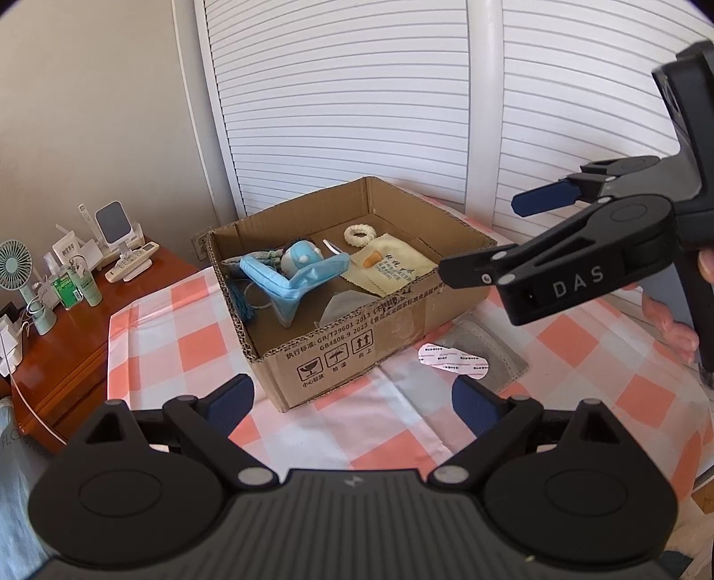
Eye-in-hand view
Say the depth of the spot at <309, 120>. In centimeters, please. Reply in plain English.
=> The spot at <309, 120> lies at roughly 65.4 cm from the camera.
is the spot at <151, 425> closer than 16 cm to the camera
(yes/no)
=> Yes.
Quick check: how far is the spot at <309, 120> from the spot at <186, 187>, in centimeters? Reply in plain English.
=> The distance of the spot at <309, 120> from the spot at <186, 187> is about 47.3 cm.
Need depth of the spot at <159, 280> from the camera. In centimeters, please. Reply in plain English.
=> The spot at <159, 280> has a depth from the camera of 56.6 cm.
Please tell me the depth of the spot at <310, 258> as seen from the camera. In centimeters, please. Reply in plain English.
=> From the lens, the spot at <310, 258> is about 36.0 cm away.
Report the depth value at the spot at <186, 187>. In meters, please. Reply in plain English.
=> The spot at <186, 187> is at a depth of 0.884 m.
